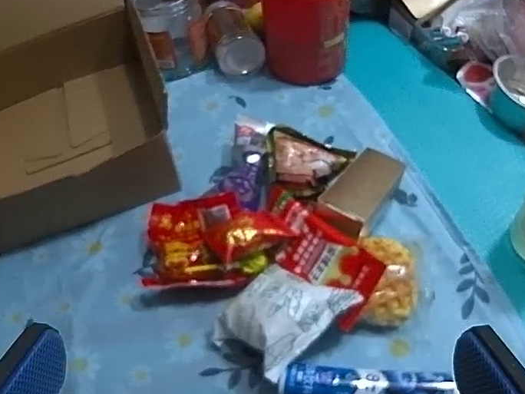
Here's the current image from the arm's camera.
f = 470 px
[request] If a function returns true when its first argument is nearer the camera, does `check(the red canister, the white crinkled packet @ (282, 313))` return true?
[reply] No
[request] In a horizontally flipped, selfie-style version of this photo, is the blue-and-white tube on the right or left?
[reply] Left
[request] Between the small gold carton @ (359, 190) and the image centre, which has the larger pixel x-coordinate, the object or the centre?
[reply] The object
[request] Which vertical edge of the picture, left or right, is nearest to the blue-and-white tube?
[reply] Right
[request] If a printer prints this photo starting from its top edge, which of the blue-and-white tube or the white crinkled packet @ (282, 313) gets printed first?
[reply] The white crinkled packet
[request] If objects were handed over in order from the top of the image to the bottom, which of the white crinkled packet @ (282, 313) or the red canister would be handed over first?
[reply] The red canister
